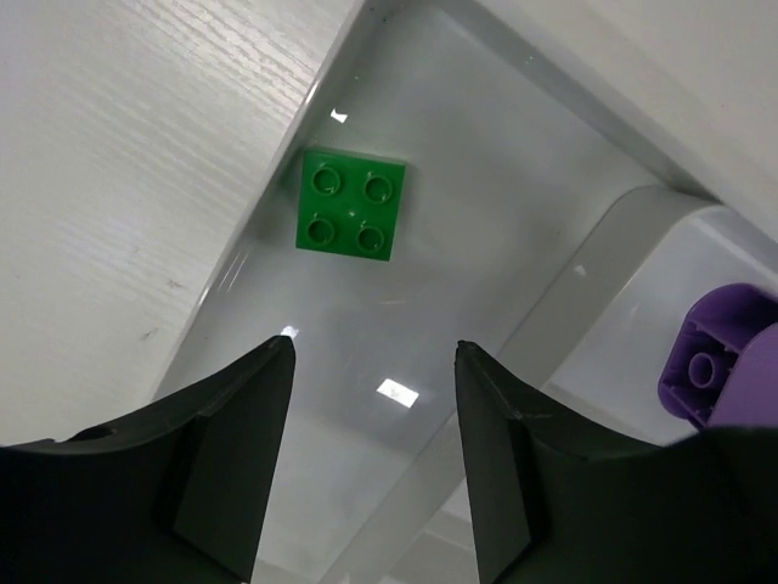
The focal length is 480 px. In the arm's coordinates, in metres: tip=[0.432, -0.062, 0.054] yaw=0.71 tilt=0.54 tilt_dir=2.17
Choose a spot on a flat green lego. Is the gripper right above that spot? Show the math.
Flat green lego: pixel (351, 205)
Where the gripper would land: (367, 305)
Error right in the picture ≈ -0.005 m
Error up in the picture ≈ 0.042 m
Picture right, in the arm's axes = (cos(yaw), sin(yaw)) = (cos(0.71), sin(0.71)) = (0.758, 0.652)
Picture up, in the arm's axes = (-sin(yaw), cos(yaw)) = (-0.652, 0.758)
Move = error right × picture right + error up × picture up = -0.005 × (0.758, 0.652) + 0.042 × (-0.652, 0.758) = (-0.031, 0.029) m
Goal = tip + move = (0.432, -0.062) + (-0.031, 0.029) = (0.401, -0.033) m
Length of the move = √((-0.031)² + 0.029²) = 0.042 m
Lined up (within 0.02 m)? 0.042 ≥ 0.02, so no
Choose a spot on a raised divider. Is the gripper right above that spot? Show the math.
Raised divider: pixel (608, 262)
Where the gripper would land: (367, 305)
Error right in the picture ≈ 0.080 m
Error up in the picture ≈ 0.024 m
Picture right, in the arm's axes = (cos(yaw), sin(yaw)) = (cos(0.71), sin(0.71)) = (0.758, 0.652)
Picture up, in the arm's axes = (-sin(yaw), cos(yaw)) = (-0.652, 0.758)
Move = error right × picture right + error up × picture up = 0.080 × (0.758, 0.652) + 0.024 × (-0.652, 0.758) = (0.045, 0.070) m
Goal = tip + move = (0.432, -0.062) + (0.045, 0.070) = (0.477, 0.008) m
Length of the move = √(0.045² + 0.070²) = 0.083 m
Lined up (within 0.02 m)? 0.083 ≥ 0.02, so no
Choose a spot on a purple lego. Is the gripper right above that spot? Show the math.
Purple lego: pixel (717, 363)
Where the gripper would land: (367, 305)
Error right in the picture ≈ 0.124 m
Error up in the picture ≈ -0.013 m
Picture right, in the arm's axes = (cos(yaw), sin(yaw)) = (cos(0.71), sin(0.71)) = (0.758, 0.652)
Picture up, in the arm's axes = (-sin(yaw), cos(yaw)) = (-0.652, 0.758)
Move = error right × picture right + error up × picture up = 0.124 × (0.758, 0.652) + (-0.013) × (-0.652, 0.758) = (0.102, 0.071) m
Goal = tip + move = (0.432, -0.062) + (0.102, 0.071) = (0.534, 0.009) m
Length of the move = √(0.102² + 0.071²) = 0.124 m
Lined up (within 0.02 m)? 0.124 ≥ 0.02, so no
